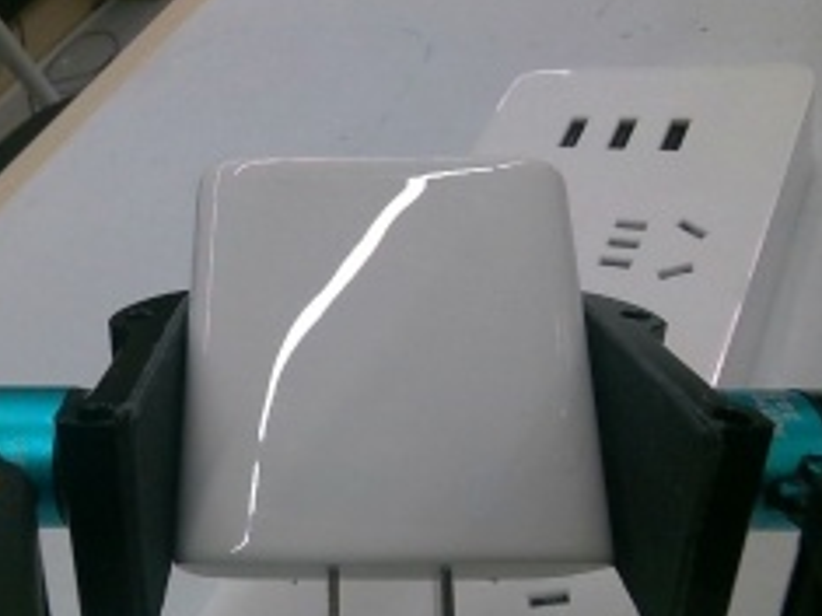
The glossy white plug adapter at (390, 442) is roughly 4.7 cm across.
